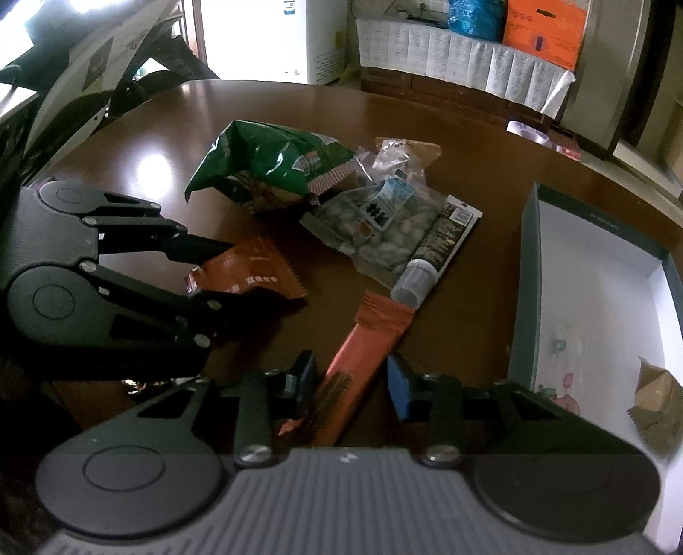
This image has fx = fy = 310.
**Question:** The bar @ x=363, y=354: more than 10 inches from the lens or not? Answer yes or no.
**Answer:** no

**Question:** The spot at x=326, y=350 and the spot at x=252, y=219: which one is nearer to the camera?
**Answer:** spot at x=326, y=350

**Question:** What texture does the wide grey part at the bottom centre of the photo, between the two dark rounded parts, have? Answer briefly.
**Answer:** Ridged, with parallel grooves

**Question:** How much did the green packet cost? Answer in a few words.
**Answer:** Can't tell from the photo.

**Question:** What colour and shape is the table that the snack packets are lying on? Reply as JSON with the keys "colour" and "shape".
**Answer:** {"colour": "brown", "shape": "round"}

